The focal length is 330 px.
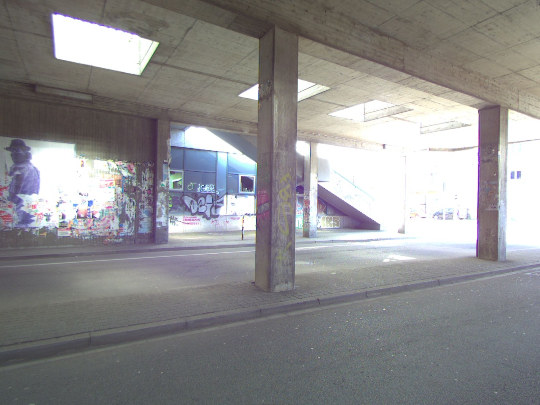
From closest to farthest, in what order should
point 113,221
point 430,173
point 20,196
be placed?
point 20,196 → point 113,221 → point 430,173

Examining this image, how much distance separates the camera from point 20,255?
9.24 meters

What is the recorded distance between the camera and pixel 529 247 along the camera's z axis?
37.2ft

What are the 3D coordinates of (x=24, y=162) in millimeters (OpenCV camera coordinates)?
(-7638, -1184, 10350)

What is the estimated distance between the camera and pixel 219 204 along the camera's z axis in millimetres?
17497

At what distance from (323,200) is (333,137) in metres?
5.37

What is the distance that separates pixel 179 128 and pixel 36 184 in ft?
23.4

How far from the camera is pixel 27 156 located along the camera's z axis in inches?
409

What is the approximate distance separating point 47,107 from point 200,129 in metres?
7.21

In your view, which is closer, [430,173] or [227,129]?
[227,129]

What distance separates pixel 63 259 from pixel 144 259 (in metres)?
2.06

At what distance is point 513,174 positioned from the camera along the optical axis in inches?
1819

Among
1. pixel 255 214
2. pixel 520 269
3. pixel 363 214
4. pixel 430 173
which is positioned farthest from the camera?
pixel 430 173

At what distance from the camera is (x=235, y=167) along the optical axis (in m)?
17.9

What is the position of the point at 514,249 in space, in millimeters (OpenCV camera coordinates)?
(7914, 1467, 10738)

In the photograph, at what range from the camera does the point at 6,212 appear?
10.1 metres

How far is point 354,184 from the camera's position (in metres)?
20.1

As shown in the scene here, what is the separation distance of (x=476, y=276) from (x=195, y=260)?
21.4 ft

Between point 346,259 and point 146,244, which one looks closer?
point 346,259

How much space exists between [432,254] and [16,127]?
1331 cm

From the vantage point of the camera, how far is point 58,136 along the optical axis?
10.8 meters

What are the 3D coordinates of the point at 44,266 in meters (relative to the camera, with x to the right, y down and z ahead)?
(-5.23, 1.42, 7.72)

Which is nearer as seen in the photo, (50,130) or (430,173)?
(50,130)
